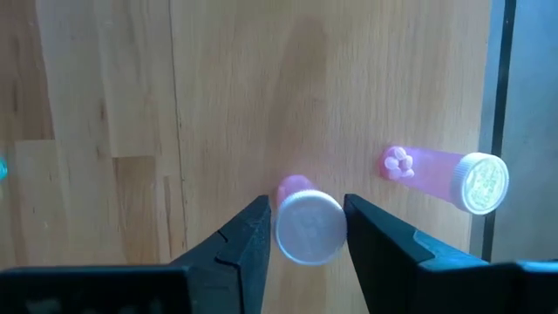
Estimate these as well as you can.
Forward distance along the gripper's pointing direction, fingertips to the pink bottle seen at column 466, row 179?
around 1.1 cm

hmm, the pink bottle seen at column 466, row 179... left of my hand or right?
right

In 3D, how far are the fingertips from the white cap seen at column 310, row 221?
around 1.2 cm

